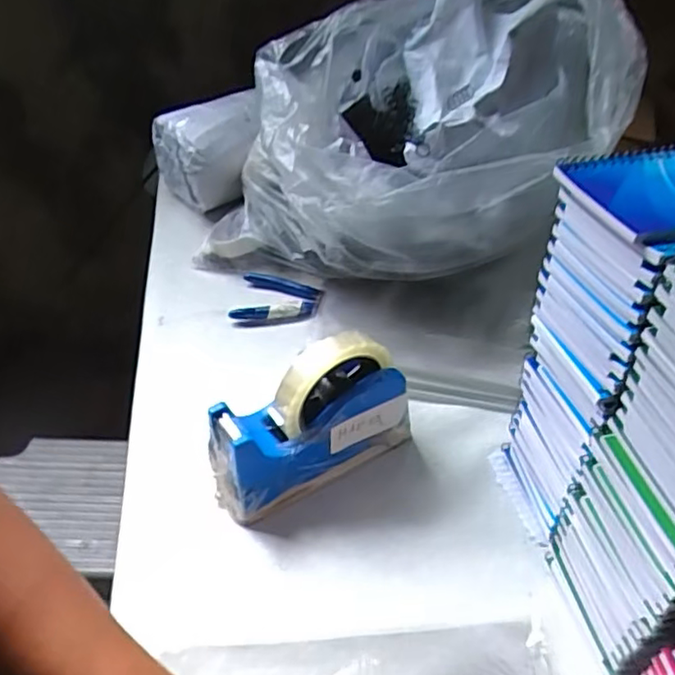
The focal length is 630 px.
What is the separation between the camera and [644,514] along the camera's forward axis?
32.8 cm

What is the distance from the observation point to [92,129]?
40.91 inches

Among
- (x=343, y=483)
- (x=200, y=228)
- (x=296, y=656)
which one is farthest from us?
(x=200, y=228)

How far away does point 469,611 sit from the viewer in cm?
43.2

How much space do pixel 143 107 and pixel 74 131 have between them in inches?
6.68

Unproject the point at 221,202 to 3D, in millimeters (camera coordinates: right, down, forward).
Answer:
(-147, -170, 795)

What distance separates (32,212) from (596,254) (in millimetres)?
1134

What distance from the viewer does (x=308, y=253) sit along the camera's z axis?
2.177 feet

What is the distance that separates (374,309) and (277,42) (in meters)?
0.281

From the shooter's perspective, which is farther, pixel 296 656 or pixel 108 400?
pixel 108 400

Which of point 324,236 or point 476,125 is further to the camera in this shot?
point 324,236

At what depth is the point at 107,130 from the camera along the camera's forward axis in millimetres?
1040

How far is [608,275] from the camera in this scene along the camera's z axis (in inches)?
13.34

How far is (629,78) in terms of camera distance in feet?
1.816

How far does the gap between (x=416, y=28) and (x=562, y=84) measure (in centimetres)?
15.6

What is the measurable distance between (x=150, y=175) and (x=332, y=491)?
30.06 inches

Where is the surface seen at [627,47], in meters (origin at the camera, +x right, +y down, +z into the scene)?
(0.261, -0.260, 0.561)

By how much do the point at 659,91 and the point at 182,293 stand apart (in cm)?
76.8

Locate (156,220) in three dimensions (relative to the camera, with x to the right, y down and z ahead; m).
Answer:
(-0.239, -0.155, 0.832)

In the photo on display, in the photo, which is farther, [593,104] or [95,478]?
[95,478]

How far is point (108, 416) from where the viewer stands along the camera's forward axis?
4.650 feet

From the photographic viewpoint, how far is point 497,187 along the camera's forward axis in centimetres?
55.2

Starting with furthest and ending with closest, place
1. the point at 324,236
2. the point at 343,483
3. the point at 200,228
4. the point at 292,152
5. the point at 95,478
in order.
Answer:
the point at 95,478
the point at 200,228
the point at 324,236
the point at 292,152
the point at 343,483
